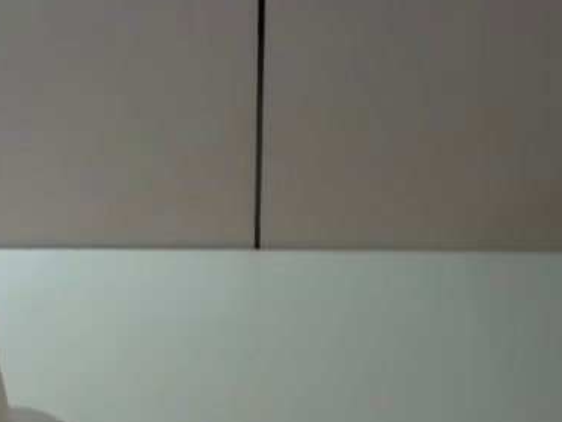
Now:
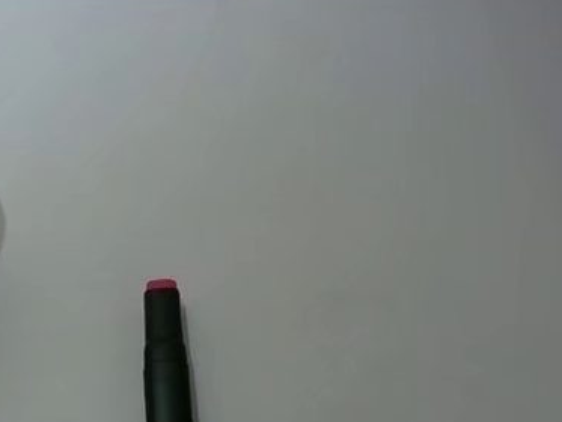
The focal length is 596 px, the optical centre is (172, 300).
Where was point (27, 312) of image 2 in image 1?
out of view
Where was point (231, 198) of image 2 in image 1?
out of view
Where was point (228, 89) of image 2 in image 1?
[258, 340]
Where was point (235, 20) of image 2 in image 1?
[265, 276]
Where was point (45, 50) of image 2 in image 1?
[114, 301]
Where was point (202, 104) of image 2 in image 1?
[238, 354]
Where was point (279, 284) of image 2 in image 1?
out of view
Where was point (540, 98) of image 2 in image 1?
[515, 355]
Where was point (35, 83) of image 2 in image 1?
[105, 331]
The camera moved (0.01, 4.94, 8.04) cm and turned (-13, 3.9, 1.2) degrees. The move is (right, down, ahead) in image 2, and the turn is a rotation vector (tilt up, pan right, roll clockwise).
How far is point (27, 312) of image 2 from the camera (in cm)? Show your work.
Match in image 1: out of view, so can't triangulate
Estimated depth ~ 25.1 cm
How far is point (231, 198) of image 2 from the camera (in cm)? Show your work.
Match in image 1: out of view, so can't triangulate
Estimated depth ~ 28.0 cm
